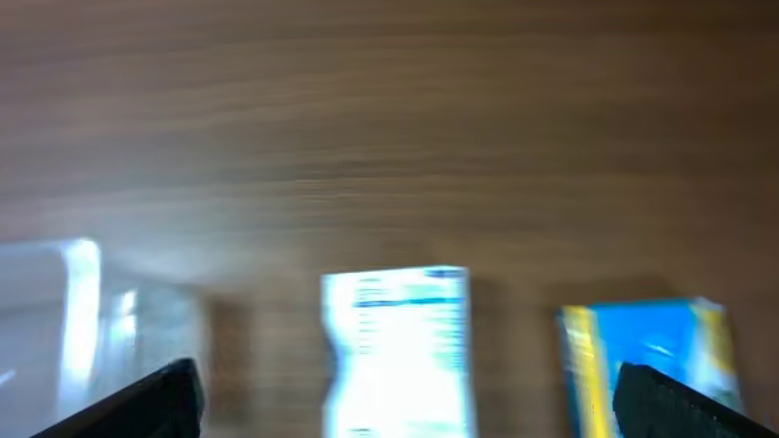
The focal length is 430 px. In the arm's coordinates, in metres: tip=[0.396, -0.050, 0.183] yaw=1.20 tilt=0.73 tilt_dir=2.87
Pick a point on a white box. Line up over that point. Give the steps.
White box: at (398, 365)
Going straight down, the gripper lands at: (445, 366)
Gap right in the image ≈ -0.027 m
Gap up in the image ≈ 0.001 m
Image right, in the arm's axes = (cos(yaw), sin(yaw)) = (cos(1.20), sin(1.20)) = (0.362, 0.932)
Image up, in the arm's axes = (-sin(yaw), cos(yaw)) = (-0.932, 0.362)
Move = gap right · image right + gap up · image up = -0.027 · (0.362, 0.932) + 0.001 · (-0.932, 0.362) = (-0.011, -0.025) m
Target = tip + move = (0.396, -0.050) + (-0.011, -0.025) = (0.385, -0.075) m
Distance to move = √((-0.011)² + (-0.025)²) = 0.027 m
Lined up before moving (within 0.02 m)? 0.027 ≥ 0.02, so no
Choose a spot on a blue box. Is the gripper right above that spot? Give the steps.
Blue box: at (647, 334)
Going straight down, the gripper lands at: (445, 366)
Gap right in the image ≈ 0.118 m
Gap up in the image ≈ 0.018 m
Image right, in the arm's axes = (cos(yaw), sin(yaw)) = (cos(1.20), sin(1.20)) = (0.362, 0.932)
Image up, in the arm's axes = (-sin(yaw), cos(yaw)) = (-0.932, 0.362)
Move = gap right · image right + gap up · image up = 0.118 · (0.362, 0.932) + 0.018 · (-0.932, 0.362) = (0.026, 0.116) m
Target = tip + move = (0.396, -0.050) + (0.026, 0.116) = (0.422, 0.066) m
Distance to move = √(0.026² + 0.116²) = 0.119 m
Lined up (within 0.02 m)? 0.119 ≥ 0.02, so no
